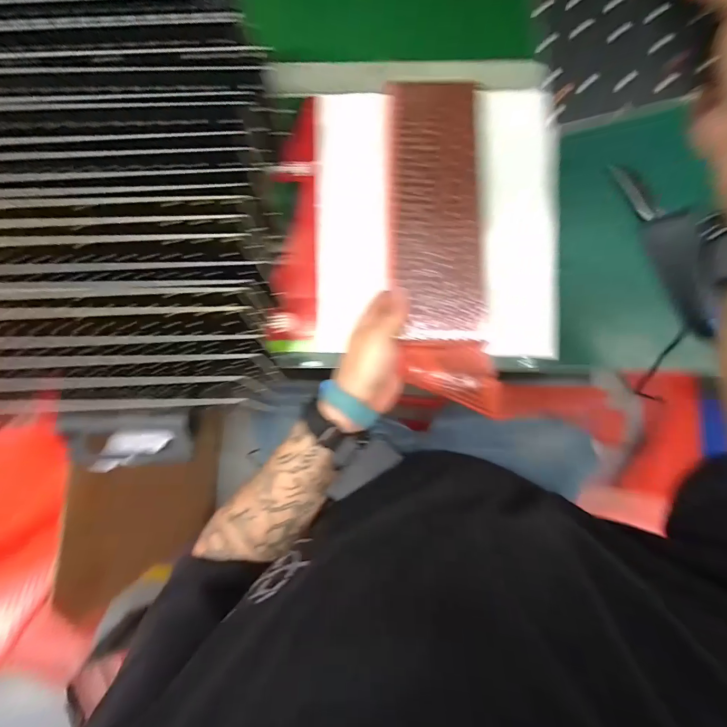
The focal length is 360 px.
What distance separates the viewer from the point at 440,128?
379mm

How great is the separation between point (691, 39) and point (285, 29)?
0.592 meters

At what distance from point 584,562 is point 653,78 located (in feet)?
0.921

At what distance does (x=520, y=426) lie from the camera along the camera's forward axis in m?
0.541

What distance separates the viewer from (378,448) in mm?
313

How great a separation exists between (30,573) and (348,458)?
0.625 m

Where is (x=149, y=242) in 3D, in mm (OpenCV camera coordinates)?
(-183, -103, 307)

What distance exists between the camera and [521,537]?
240mm

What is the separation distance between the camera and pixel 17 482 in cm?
82.8

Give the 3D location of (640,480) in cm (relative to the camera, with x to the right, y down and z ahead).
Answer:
(30.7, 12.9, 39.8)

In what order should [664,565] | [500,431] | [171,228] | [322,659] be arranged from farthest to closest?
1. [500,431]
2. [171,228]
3. [664,565]
4. [322,659]

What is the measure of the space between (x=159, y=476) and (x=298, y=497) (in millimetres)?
557

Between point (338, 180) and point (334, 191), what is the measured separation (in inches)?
0.53

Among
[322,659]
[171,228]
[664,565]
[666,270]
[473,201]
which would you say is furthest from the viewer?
[473,201]

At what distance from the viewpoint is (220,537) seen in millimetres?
337

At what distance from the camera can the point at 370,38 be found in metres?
0.589

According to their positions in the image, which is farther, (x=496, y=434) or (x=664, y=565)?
(x=496, y=434)

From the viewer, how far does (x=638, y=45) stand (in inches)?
8.24

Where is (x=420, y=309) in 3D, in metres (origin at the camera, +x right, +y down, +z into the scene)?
(0.056, -0.053, 0.352)

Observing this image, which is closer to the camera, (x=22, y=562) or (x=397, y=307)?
(x=397, y=307)

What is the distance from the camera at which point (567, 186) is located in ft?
1.705

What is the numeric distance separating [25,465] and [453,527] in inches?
40.55

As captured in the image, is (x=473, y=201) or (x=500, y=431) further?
(x=500, y=431)
